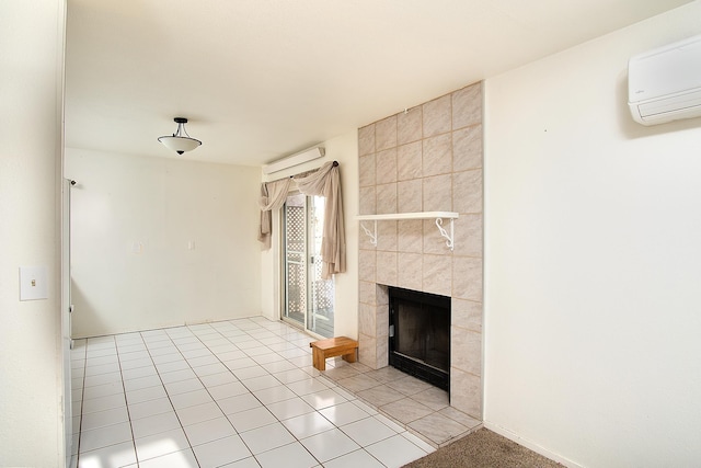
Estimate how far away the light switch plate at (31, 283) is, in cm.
135.6
